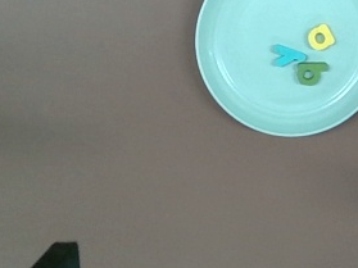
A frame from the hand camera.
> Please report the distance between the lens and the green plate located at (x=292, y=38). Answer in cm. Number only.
50.9
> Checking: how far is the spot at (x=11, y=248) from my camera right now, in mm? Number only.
660
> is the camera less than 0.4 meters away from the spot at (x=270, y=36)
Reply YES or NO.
NO.
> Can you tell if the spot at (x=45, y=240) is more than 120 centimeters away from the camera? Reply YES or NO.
NO.
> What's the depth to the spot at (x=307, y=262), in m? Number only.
0.585
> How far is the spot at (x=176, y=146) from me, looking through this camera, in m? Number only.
0.578
